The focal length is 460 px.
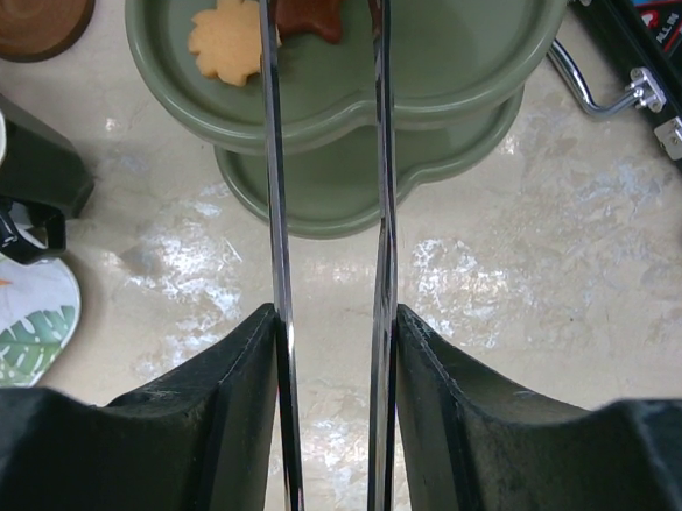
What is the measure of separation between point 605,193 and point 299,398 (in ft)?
0.932

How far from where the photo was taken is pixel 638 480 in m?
0.032

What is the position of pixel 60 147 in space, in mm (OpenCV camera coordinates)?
(-188, -73, 304)

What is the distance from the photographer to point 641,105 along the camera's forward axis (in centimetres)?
33.3

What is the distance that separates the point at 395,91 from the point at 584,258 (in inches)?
8.73

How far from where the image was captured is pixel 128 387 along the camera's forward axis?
13.65 inches

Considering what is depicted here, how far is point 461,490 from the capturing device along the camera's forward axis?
65 mm

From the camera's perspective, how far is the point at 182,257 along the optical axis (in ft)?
1.165

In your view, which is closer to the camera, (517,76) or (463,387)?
(463,387)

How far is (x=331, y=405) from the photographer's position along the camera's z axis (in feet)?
1.125

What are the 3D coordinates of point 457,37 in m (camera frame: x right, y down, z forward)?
(0.057, -0.106, 0.223)

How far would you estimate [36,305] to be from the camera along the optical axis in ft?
1.145

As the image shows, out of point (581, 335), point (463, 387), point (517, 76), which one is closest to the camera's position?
point (463, 387)

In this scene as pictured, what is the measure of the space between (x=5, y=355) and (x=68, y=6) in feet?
0.920

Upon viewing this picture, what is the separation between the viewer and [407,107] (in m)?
0.216

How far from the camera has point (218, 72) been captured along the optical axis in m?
0.218

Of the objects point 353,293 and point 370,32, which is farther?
point 353,293

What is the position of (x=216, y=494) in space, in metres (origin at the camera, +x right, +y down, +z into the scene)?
(-0.019, 0.037, 0.070)

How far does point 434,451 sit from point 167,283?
1.020ft

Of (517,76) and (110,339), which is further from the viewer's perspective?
(110,339)

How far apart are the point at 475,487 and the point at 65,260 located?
37.7cm

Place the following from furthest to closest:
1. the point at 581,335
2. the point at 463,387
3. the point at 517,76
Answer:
1. the point at 581,335
2. the point at 517,76
3. the point at 463,387

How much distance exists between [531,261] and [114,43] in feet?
1.233
